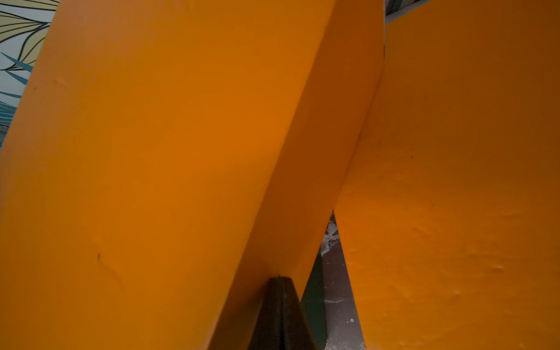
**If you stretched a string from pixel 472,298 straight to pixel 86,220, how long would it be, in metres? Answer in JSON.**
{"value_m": 0.228}

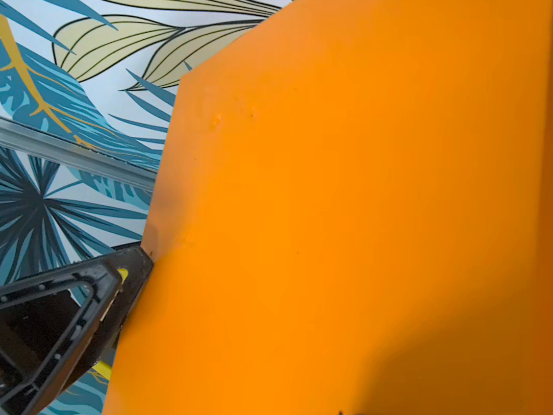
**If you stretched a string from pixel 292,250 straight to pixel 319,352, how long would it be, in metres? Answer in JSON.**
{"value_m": 0.039}

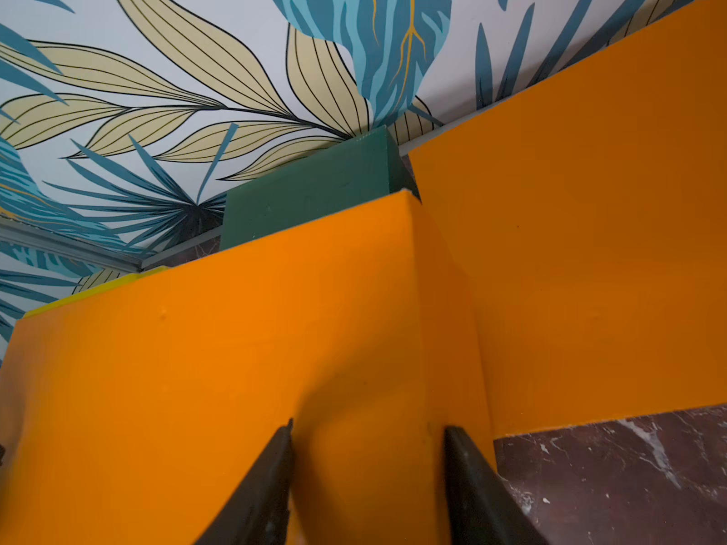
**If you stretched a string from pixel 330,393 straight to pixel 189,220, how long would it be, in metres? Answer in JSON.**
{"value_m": 0.659}

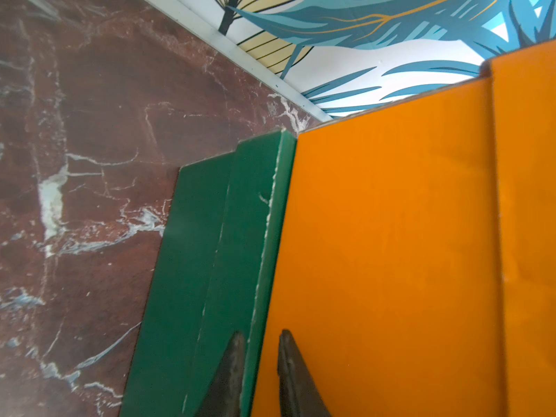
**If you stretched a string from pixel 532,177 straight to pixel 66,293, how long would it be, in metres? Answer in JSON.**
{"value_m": 0.226}

